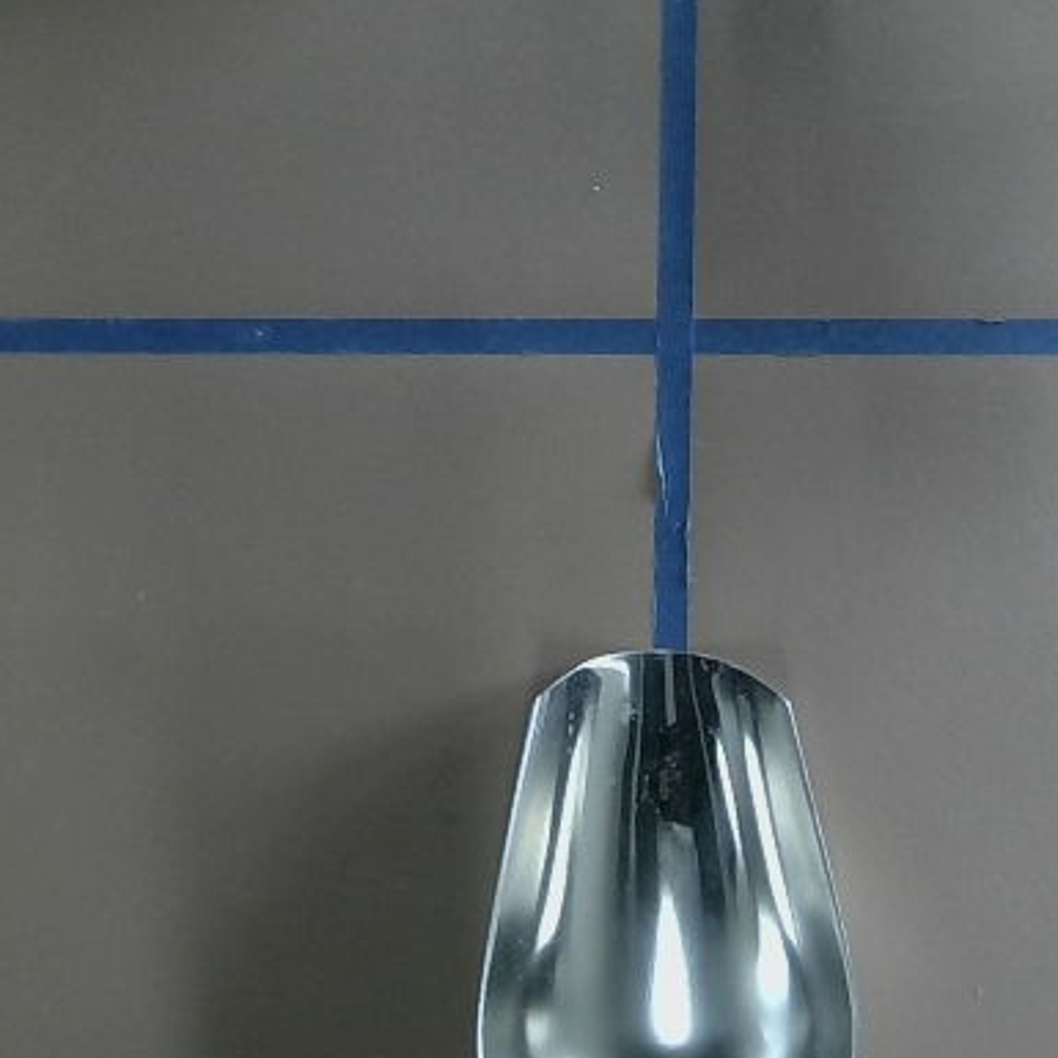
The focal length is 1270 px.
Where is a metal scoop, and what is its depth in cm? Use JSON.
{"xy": [666, 996], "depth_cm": 33.5}
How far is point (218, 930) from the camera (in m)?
0.366
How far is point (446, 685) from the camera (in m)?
0.363
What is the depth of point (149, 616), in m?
0.365
